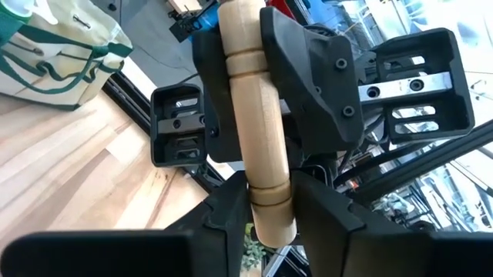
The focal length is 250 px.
- Taking the wooden handle as the reference point, is the bag @ x=60, y=58 to the right or to the left in the picture?
= left
- Is the bag @ x=60, y=58 at a smaller or larger distance from the camera than the wooden handle? Say closer or farther.
= farther
- down or up in the image to bring the gripper closer to the bag @ x=60, y=58?
= up
- As seen in this image, should the gripper go down or up to get clear of the wooden handle?
= down
